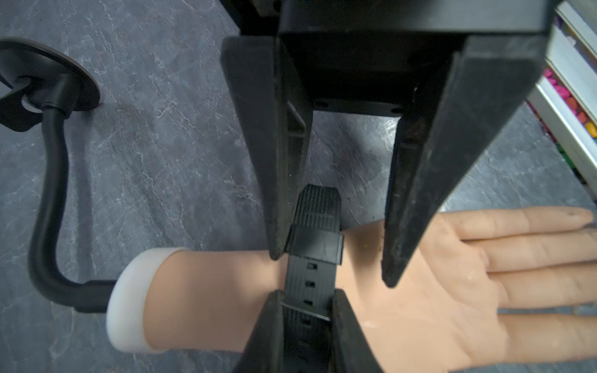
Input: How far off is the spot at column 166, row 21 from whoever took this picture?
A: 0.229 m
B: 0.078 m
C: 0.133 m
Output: A
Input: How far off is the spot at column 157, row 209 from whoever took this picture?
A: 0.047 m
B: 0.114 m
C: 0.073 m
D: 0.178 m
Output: D
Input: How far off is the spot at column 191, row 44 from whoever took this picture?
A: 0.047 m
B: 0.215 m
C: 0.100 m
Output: B
